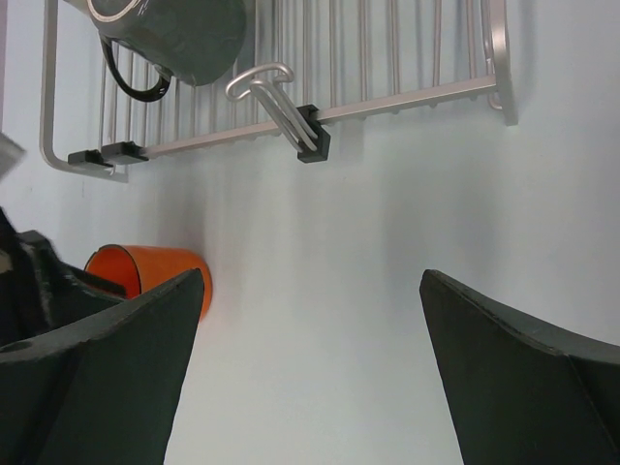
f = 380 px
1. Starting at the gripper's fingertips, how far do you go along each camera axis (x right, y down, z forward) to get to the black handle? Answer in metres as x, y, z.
(-0.148, -0.142, 0.191)
